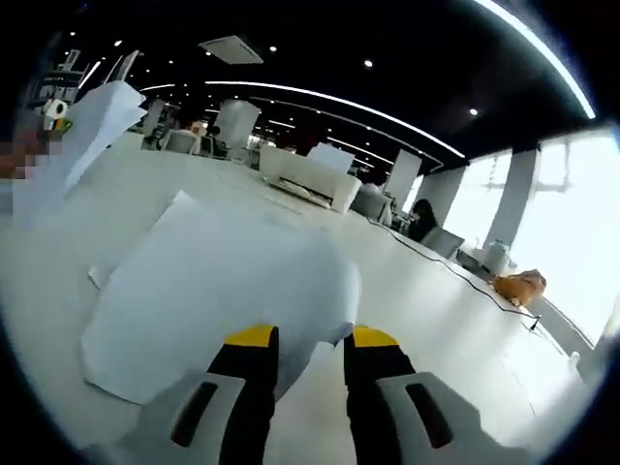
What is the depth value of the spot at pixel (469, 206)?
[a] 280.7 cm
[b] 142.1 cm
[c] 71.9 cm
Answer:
[a]
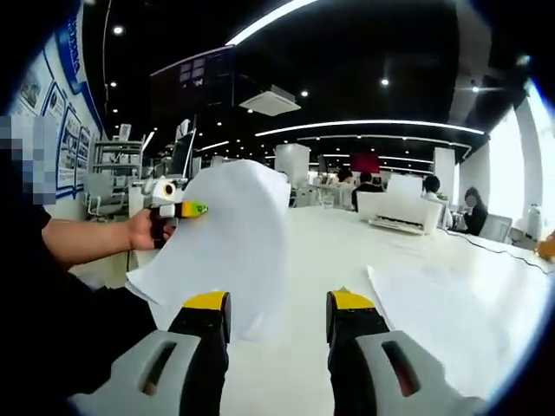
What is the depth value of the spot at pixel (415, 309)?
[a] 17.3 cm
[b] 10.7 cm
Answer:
[a]
